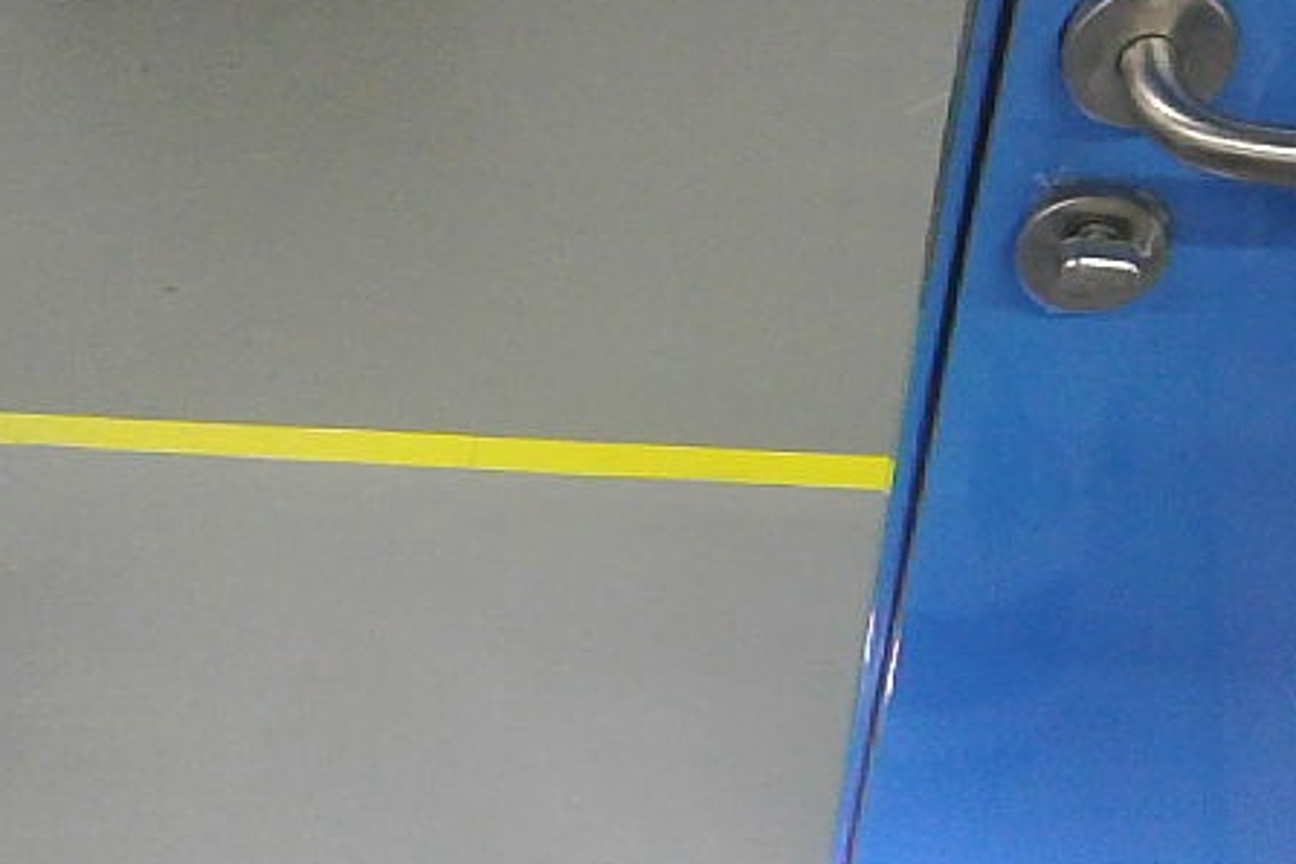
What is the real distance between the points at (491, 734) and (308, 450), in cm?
48.4
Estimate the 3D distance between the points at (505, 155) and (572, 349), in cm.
45.2
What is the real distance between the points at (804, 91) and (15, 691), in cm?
144.4
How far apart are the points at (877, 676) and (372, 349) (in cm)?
126.7
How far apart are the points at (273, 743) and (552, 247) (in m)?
0.86
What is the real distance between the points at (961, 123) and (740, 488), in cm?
121.0
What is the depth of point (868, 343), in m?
1.87
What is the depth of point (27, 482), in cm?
177.5
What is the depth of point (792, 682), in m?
1.54
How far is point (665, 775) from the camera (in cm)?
147.0
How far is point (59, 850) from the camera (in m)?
1.44
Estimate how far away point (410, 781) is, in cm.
147.2
